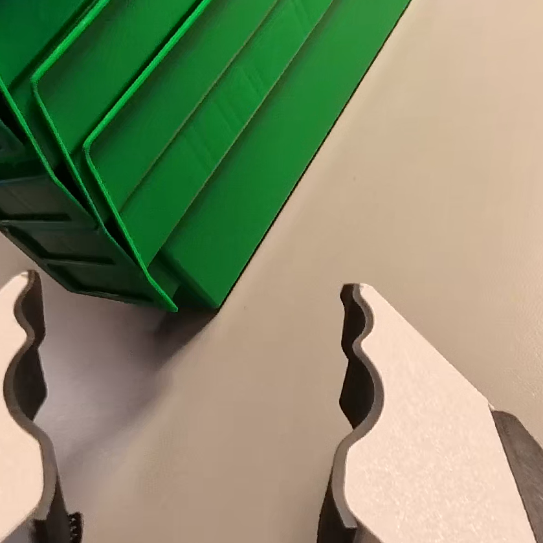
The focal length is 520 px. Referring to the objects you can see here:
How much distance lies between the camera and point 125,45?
18.9cm

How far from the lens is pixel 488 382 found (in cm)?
16.8

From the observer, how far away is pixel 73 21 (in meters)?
0.173

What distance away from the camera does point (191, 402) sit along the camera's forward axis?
0.216 m

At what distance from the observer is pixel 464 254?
0.675ft

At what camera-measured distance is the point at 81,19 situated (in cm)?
17.4

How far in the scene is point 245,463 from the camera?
0.184 meters

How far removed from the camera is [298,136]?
11.10 inches

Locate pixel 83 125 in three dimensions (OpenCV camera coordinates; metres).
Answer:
(-0.067, -0.049, 0.178)

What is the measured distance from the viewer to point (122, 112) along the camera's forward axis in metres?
0.190
